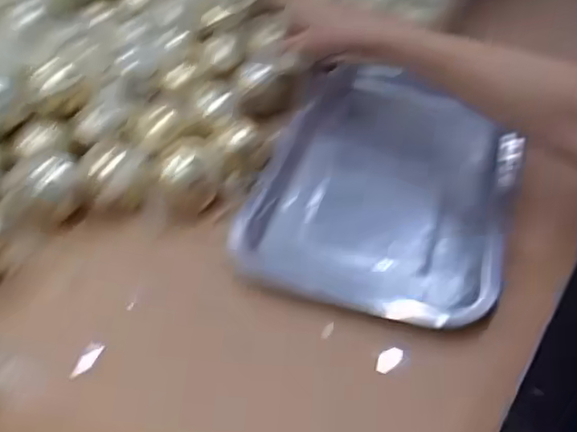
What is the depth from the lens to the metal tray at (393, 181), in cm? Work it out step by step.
Opposite edges: (234, 217), (500, 293)
Physical span across the line of sight ~ 25.2 cm
Apparent span = sqrt((500 - 234)**2 + (293 - 217)**2) = 277 px
Focal length ~ 600 px
Depth = focal length * physical span / apparent span = 600 * 25.2 / 277 = 54.6 cm
